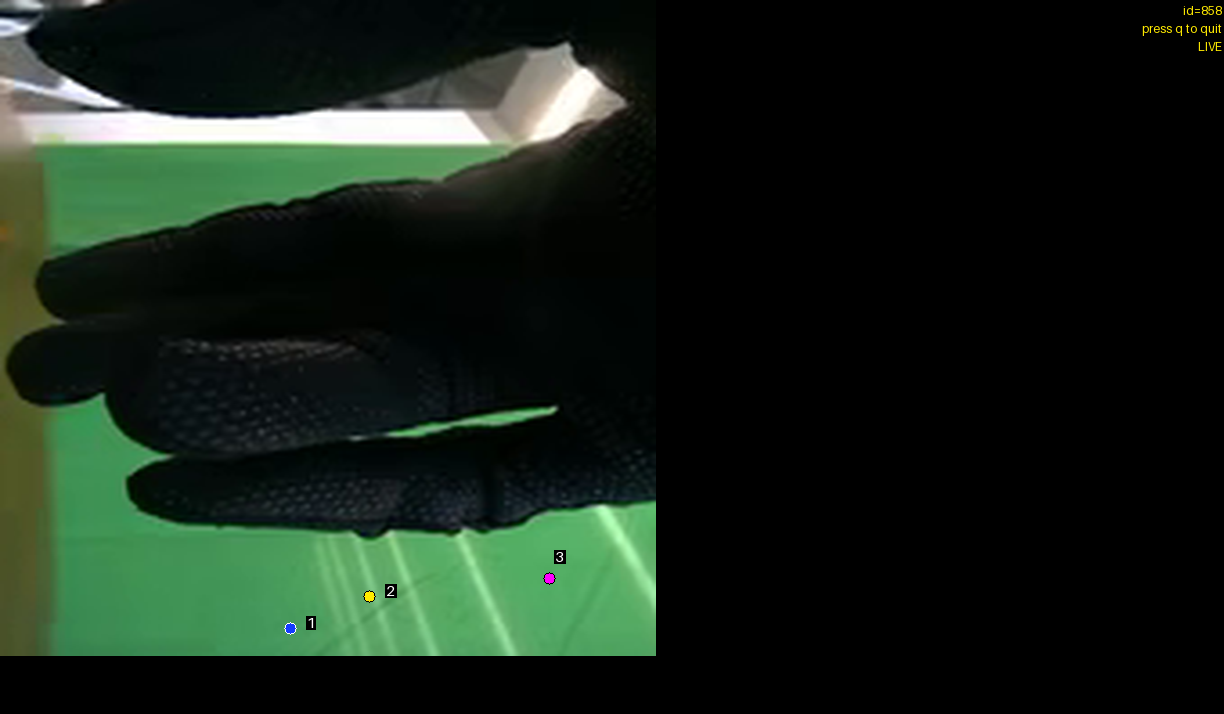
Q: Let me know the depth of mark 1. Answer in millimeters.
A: roughly 590 millimeters
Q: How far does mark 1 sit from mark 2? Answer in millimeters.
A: roughly 79 millimeters
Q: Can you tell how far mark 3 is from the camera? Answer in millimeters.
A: roughly 654 millimeters
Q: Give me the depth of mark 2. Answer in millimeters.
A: roughly 622 millimeters
